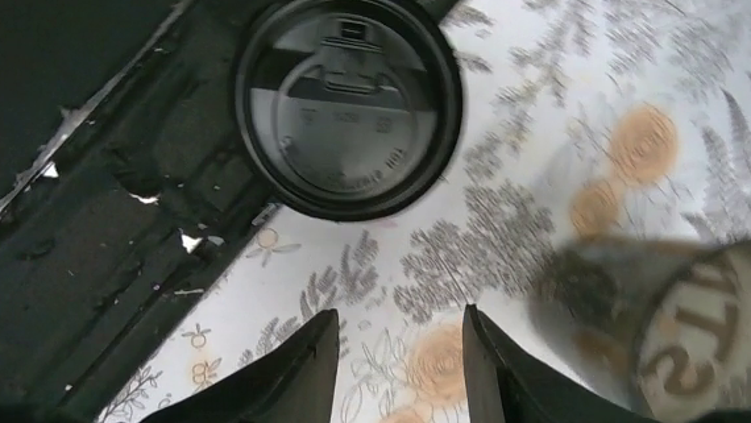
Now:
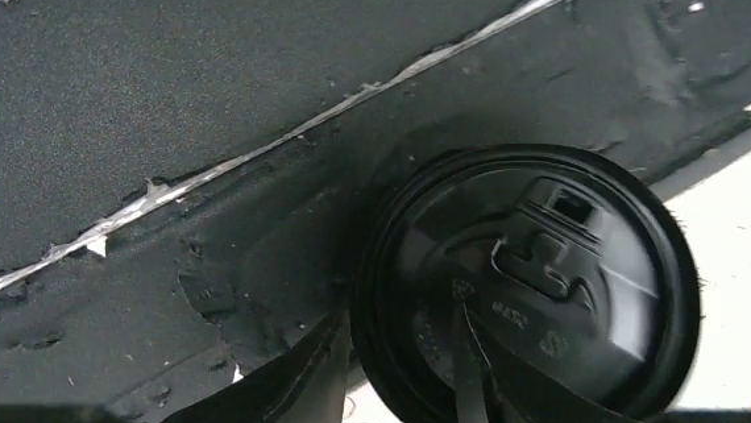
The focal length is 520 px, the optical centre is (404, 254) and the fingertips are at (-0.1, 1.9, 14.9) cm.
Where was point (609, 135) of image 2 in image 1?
out of view
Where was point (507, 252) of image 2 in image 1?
[328, 74]
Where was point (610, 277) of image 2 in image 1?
[395, 67]
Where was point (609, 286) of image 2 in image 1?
[397, 72]
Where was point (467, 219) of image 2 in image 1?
[291, 64]
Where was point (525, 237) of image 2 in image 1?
[334, 61]
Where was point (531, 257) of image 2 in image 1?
[344, 71]
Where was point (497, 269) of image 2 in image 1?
[326, 89]
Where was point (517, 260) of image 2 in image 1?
[336, 76]
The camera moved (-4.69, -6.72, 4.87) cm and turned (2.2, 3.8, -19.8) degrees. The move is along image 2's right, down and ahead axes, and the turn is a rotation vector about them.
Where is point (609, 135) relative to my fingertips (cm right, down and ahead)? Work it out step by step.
In image 1: out of view, so can't triangulate
Depth: about 16.8 cm
Right of the camera = (x - centre x) * depth / focal length = (609 - 404) * 16.8 / 520 = 6.6 cm
Down from the camera = (y - centre y) * depth / focal length = (135 - 254) * 16.8 / 520 = -3.8 cm
Offset = (right, down, depth) - fingertips = (6.6, -3.8, 16.8) - (-0.1, 1.9, 14.9) = (6.7, -5.7, 1.9) cm
If I closed now, would that point be between the fingertips? no
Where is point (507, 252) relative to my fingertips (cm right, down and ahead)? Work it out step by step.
In image 1: (328, 74)
Lens distortion: small
With the camera's turn undone = (328, 74) rotated by (-2.2, -3.8, 19.8) degrees = (356, 74)
Shift in y = 74 - 252 = -178 px
Pixels from centre = 74 - 254 = -180 px
Depth = (focal length * move down - pixels from centre * move ahead) / shift = (520 * (-6.72) - (-180) * 4.87) / (-178) = (-3494.4 - (-876.6)) / (-178) = -2617.8 / (-178) = 14.7 cm
Right of the camera = (x - centre x) * depth / focal length = (507 - 404) * 14.7 / 520 = 2.9 cm
Down from the camera = (y - centre y) * depth / focal length = (252 - 254) * 14.7 / 520 = -0.1 cm
Offset = (right, down, depth) - fingertips = (2.9, -0.1, 14.7) - (-0.1, 1.9, 14.9) = (3.0, -2.0, -0.2) cm
If I closed now, would that point be between the fingertips? maybe
